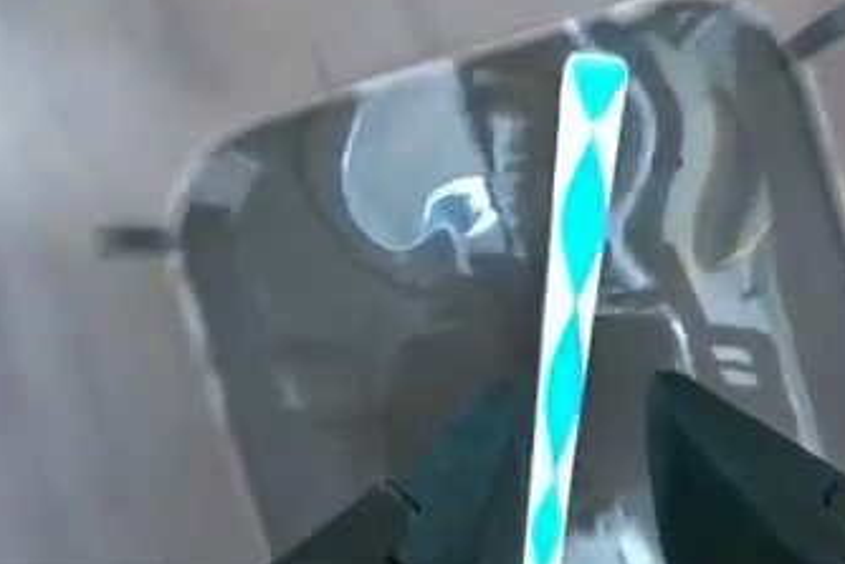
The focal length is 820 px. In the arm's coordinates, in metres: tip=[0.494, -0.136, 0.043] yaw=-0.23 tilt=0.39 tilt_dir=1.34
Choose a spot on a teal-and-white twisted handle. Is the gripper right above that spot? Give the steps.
Teal-and-white twisted handle: pixel (595, 72)
Spot straight below the gripper: (575, 383)
Offset right in the image ≈ 0.004 m
Offset up in the image ≈ 0.057 m
Image right, in the arm's axes = (cos(yaw), sin(yaw)) = (cos(-0.23), sin(-0.23)) = (0.974, -0.228)
Image up, in the arm's axes = (-sin(yaw), cos(yaw)) = (0.228, 0.974)
Move = offset right * image right + offset up * image up = 0.004 * (0.974, -0.228) + 0.057 * (0.228, 0.974) = (0.017, 0.055) m
New position = tip + move = (0.494, -0.136) + (0.017, 0.055) = (0.511, -0.081) m
Length of the move = sqrt(0.017^2 + 0.055^2) = 0.058 m
Lined up (within 0.02 m)? 0.058 >= 0.02, so no
